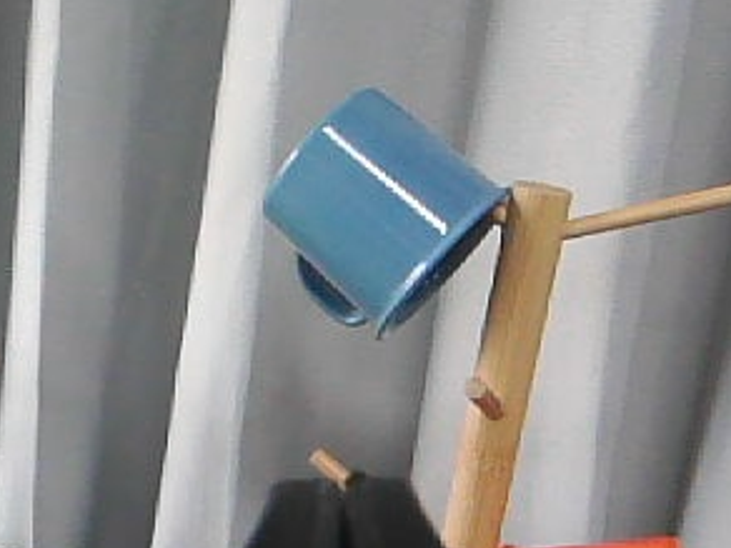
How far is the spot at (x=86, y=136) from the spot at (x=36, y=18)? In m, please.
0.064 m
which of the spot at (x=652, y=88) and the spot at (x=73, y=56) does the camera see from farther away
the spot at (x=73, y=56)
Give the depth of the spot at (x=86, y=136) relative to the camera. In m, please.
0.644 m
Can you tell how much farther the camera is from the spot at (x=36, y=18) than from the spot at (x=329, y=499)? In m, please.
0.519 m
